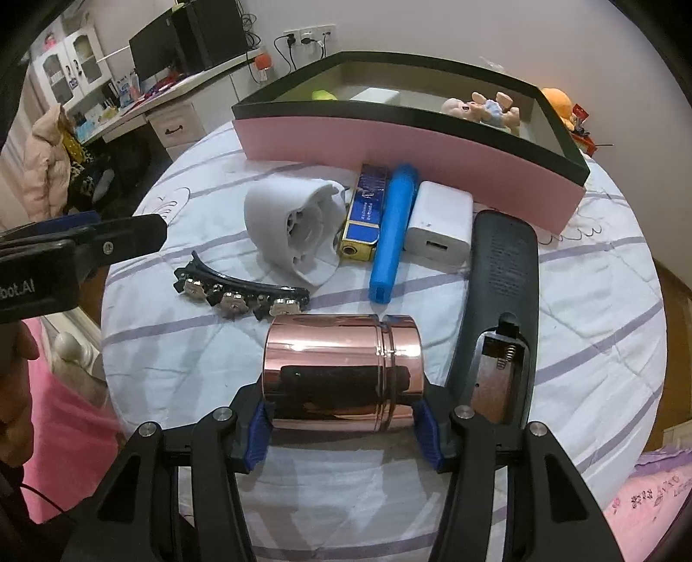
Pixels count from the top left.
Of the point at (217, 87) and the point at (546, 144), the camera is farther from the point at (217, 87).
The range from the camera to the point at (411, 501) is 8.5 centimeters.
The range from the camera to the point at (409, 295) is 13.7 centimeters.
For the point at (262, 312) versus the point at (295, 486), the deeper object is the point at (262, 312).
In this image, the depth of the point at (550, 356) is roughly 10.7 centimeters.
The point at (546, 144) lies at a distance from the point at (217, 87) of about 112.6 centimeters.
